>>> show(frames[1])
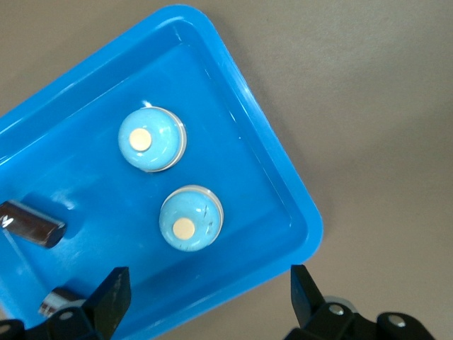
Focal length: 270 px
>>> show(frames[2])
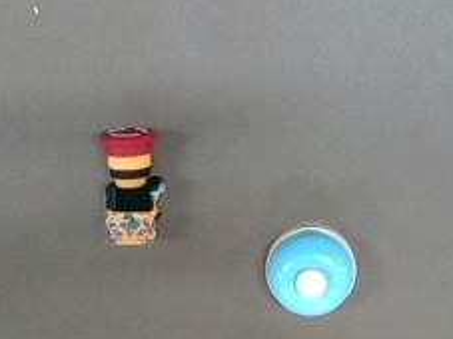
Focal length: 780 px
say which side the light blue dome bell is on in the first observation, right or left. left
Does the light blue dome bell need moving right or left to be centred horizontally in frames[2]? left
